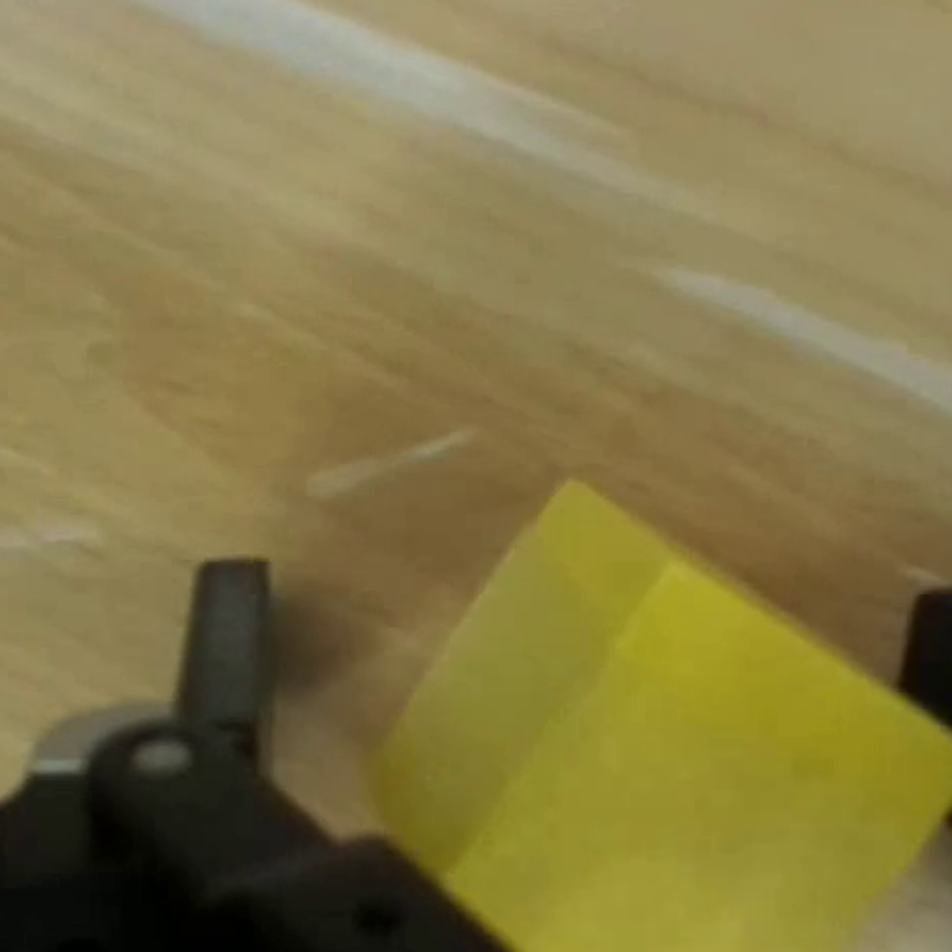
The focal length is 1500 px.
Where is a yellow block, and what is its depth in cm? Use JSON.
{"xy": [664, 785], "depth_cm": 13.0}
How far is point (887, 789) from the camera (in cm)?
13.2
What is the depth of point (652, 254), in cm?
15.7
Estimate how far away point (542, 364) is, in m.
0.16
